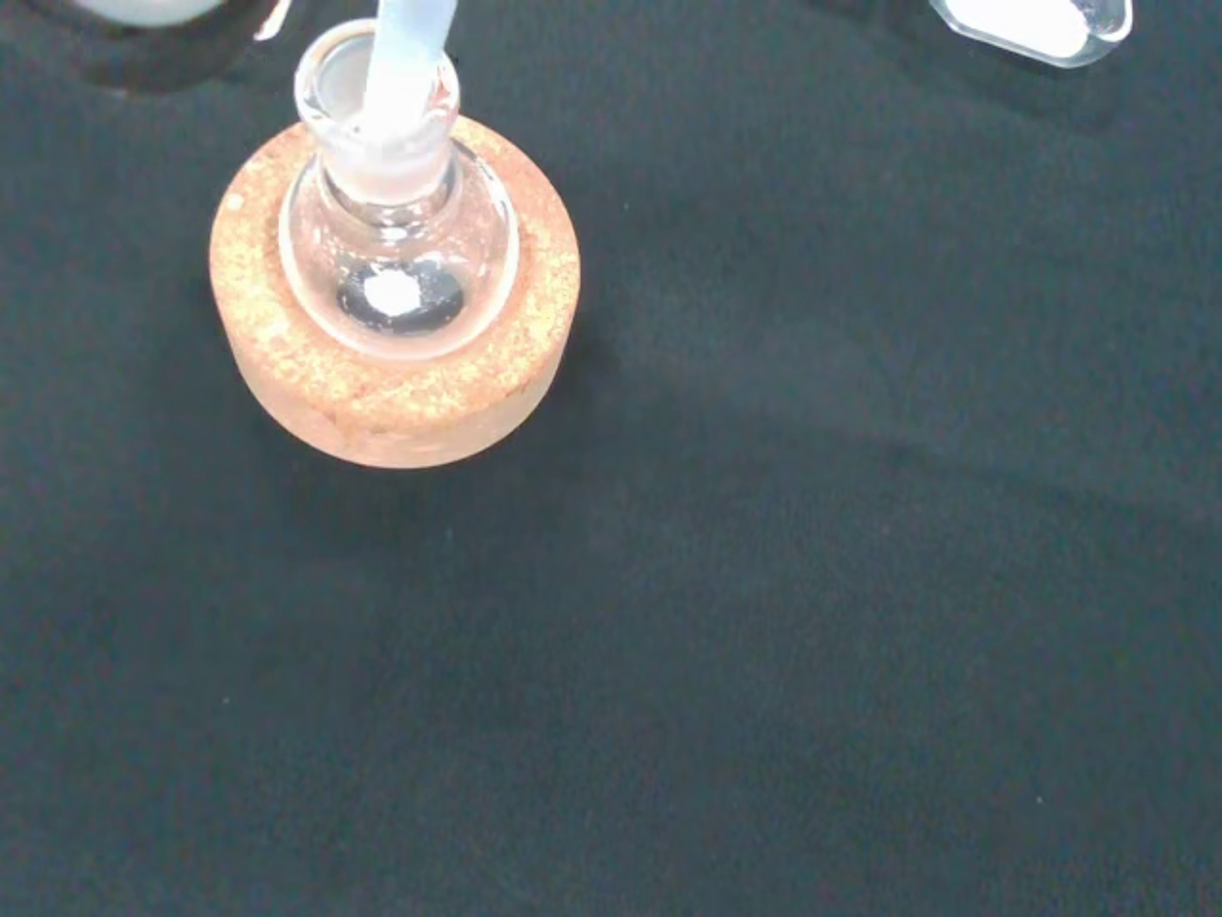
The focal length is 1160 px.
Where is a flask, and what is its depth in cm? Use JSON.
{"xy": [398, 237], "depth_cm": 23.3}
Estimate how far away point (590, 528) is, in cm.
26.8
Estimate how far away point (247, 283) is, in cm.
24.2
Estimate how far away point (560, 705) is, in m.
0.253
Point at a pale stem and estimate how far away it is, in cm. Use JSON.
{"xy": [409, 58], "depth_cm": 18.9}
